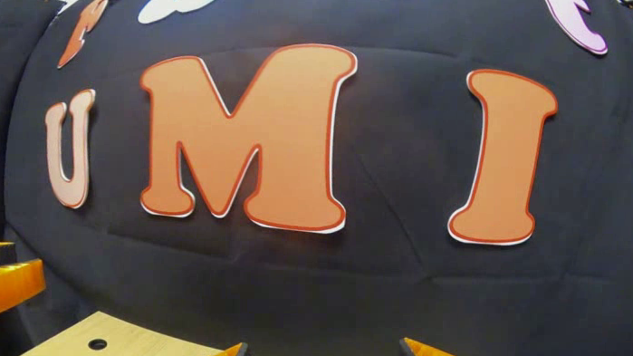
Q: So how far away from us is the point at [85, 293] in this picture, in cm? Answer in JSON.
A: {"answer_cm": 55.0}
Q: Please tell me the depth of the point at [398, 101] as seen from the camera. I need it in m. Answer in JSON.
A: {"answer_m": 0.365}
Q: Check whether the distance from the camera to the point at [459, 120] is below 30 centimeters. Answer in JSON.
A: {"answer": false}
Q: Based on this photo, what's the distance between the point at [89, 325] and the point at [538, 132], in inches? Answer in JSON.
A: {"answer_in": 43.3}
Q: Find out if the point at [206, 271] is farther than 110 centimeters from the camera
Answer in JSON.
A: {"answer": false}
